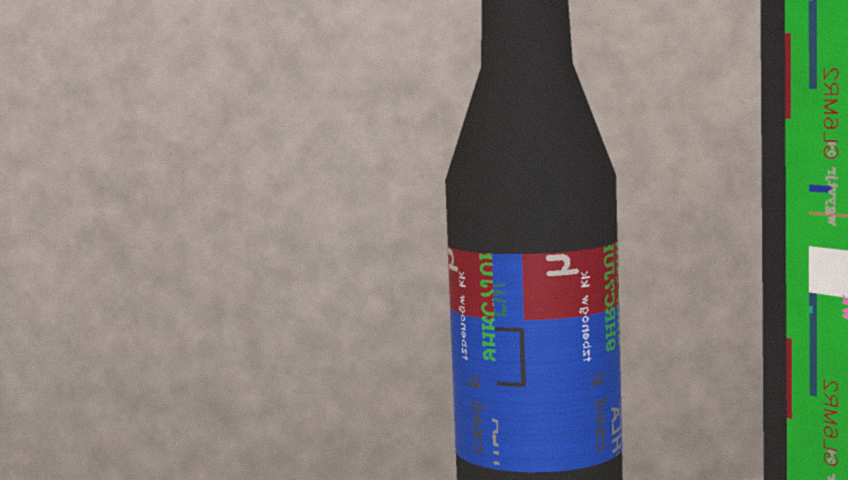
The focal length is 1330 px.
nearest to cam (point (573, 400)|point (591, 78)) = point (573, 400)
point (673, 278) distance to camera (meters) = 2.68
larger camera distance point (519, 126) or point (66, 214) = point (66, 214)
